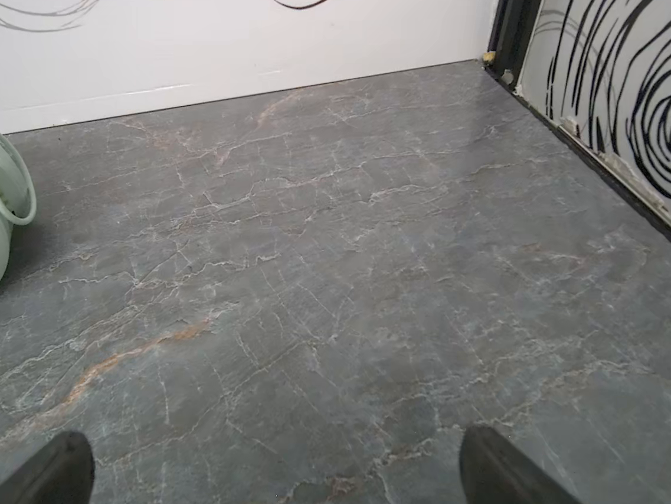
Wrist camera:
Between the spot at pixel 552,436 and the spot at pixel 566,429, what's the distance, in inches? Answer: 0.3 inches.
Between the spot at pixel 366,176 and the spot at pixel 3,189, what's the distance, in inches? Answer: 10.0 inches.
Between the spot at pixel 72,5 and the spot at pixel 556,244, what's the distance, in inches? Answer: 18.6 inches.
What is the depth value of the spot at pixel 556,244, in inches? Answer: 10.4 inches.
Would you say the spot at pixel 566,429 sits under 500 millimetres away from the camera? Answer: Yes.
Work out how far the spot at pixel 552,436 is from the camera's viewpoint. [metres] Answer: 0.192 metres.
